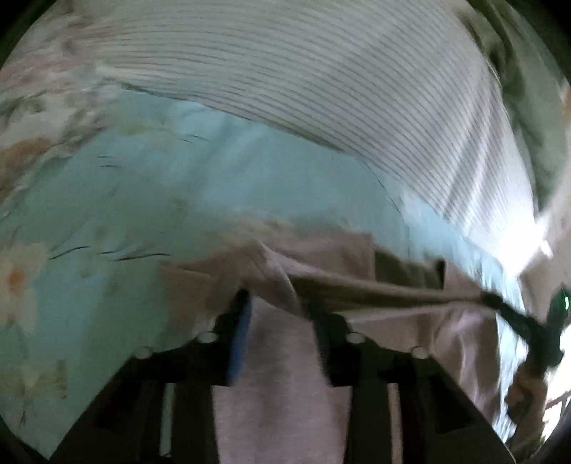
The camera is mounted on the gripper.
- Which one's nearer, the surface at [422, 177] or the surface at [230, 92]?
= surface at [230, 92]
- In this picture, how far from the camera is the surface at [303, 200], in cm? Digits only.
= 19.9
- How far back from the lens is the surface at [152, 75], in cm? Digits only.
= 19.4
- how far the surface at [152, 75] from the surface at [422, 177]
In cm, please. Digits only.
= 41.0
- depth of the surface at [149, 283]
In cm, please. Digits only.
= 11.6
